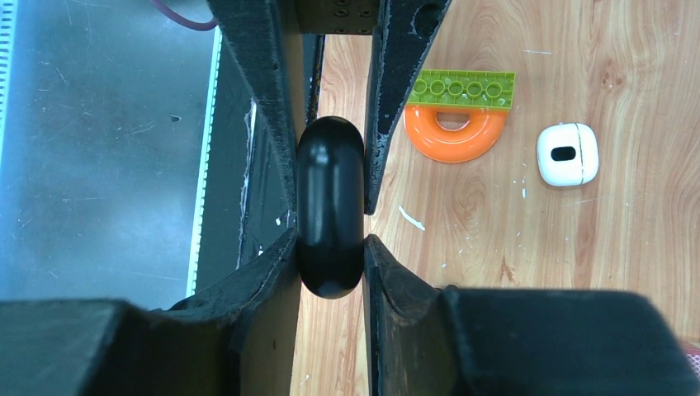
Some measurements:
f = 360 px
Measured from the camera, the spot at (163, 255) is 42.8 cm away.
Along the camera's viewing axis, the spot at (61, 69) is 48.1 cm out.
In this photo, of the spot at (640, 286) and the spot at (75, 73), the more distant one is the spot at (75, 73).
Of the spot at (158, 148) and the spot at (405, 213), the one nearer the lens is the spot at (405, 213).
As the crow flies, the spot at (158, 148) to the spot at (61, 69) is 20.2 cm.
